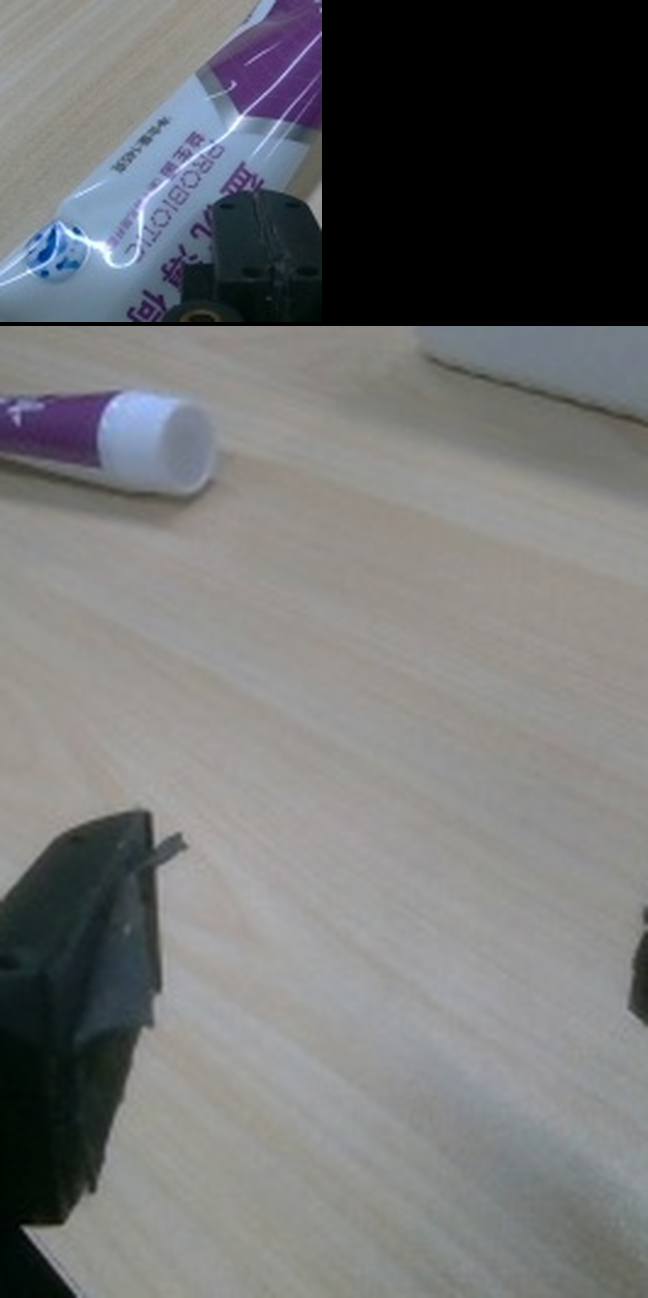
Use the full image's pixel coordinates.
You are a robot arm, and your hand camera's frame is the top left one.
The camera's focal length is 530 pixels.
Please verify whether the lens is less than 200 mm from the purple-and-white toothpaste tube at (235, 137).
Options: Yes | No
Yes
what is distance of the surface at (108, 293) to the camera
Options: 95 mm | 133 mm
95 mm
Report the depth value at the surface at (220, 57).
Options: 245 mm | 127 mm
127 mm
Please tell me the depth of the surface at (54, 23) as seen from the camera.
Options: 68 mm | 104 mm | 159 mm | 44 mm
159 mm
